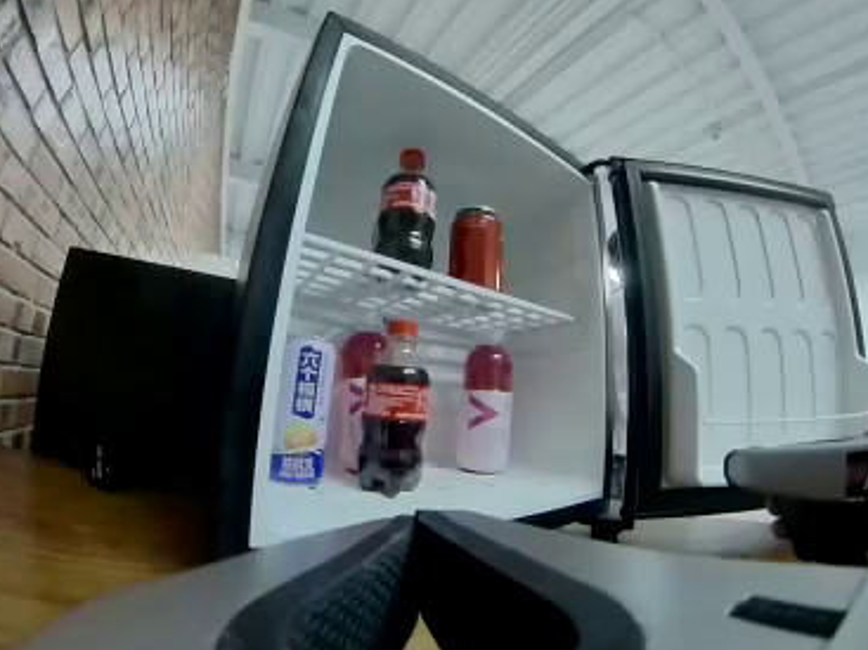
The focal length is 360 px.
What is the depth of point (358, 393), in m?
0.385
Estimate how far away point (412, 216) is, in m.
0.347
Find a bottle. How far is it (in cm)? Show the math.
Location: (396, 410)
Endpoints: (365, 405), (426, 411)
Size in pixels = √((426 - 365)² + (411 - 405)²) = 61 px
Physical size ≈ 5.4 cm
Depth = focal length · physical size / size in pixels = 360 · 5.4 / 61 = 31.9 cm
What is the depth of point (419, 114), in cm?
36.0
